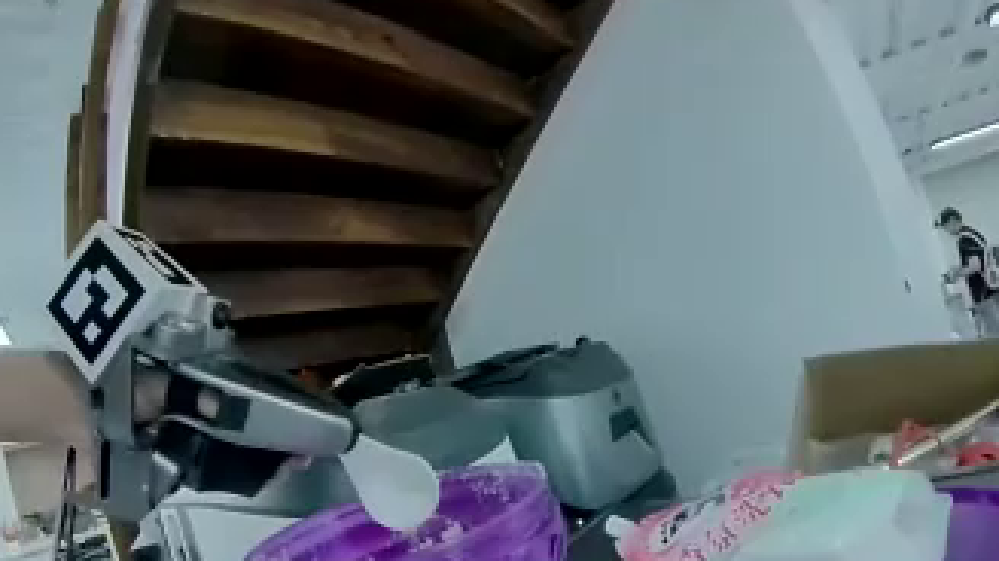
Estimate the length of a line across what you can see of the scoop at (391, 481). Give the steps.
Physical size ≈ 6.1 cm
Endpoints: (356, 446), (429, 519)
Apparent size = sqrt((429 - 356)^2 + (519 - 446)^2) = 103 px
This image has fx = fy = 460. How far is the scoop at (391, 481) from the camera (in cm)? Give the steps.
Distance from the camera = focal length * physical size / apparent size = 460 * 6.1 / 103 = 27.2 cm
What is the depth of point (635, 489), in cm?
117.5
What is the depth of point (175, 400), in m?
0.204
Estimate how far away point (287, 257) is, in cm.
136.8
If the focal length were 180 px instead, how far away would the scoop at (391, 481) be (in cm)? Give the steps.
Distance from the camera = focal length * physical size / apparent size = 180 * 6.1 / 103 = 10.7 cm
